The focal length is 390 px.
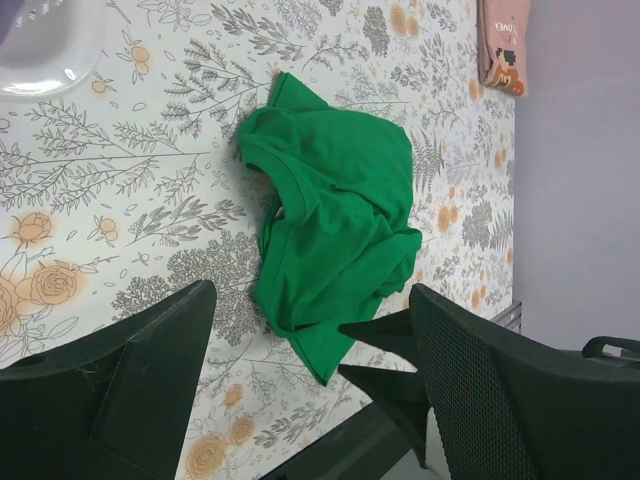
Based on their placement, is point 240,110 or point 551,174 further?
point 551,174

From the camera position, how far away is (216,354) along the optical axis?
354 mm

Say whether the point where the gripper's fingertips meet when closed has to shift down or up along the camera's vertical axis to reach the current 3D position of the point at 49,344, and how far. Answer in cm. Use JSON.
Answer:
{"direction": "down", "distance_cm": 4.9}

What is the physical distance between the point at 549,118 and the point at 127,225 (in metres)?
0.939

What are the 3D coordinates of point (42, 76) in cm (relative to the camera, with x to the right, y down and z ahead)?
(-17.3, -10.7, 24.8)

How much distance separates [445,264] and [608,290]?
0.463 metres

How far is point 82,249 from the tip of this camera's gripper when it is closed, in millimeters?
200

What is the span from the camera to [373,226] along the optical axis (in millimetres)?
418

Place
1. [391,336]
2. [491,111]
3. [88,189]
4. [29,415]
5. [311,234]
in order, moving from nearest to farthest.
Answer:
[29,415], [88,189], [391,336], [311,234], [491,111]

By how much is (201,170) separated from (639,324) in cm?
96.2

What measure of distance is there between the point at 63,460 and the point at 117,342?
0.084ft

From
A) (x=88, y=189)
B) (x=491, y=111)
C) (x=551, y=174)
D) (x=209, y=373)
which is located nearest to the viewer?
(x=88, y=189)

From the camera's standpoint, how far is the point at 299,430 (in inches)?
17.16

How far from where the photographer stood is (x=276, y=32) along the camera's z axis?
38.4cm

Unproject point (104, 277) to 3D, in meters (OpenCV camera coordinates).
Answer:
(-0.150, 0.025, 0.282)

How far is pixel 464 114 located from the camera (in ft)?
2.310

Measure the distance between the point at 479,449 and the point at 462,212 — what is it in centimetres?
68.4

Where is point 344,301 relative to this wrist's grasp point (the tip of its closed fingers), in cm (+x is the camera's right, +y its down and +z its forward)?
(3.6, 4.3, 26.7)

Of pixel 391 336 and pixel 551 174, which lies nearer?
pixel 391 336

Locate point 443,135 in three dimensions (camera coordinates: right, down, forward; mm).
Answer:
(218, -179, 649)

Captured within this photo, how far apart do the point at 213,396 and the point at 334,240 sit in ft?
0.615

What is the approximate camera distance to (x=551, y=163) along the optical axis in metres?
0.889

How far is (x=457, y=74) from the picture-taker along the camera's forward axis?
67.5 centimetres

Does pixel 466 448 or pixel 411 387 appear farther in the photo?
pixel 411 387

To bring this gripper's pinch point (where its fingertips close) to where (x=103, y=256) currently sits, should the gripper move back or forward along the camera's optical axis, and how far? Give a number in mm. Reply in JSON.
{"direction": "forward", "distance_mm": 131}

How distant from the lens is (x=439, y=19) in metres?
0.620

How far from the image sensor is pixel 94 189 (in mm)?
274
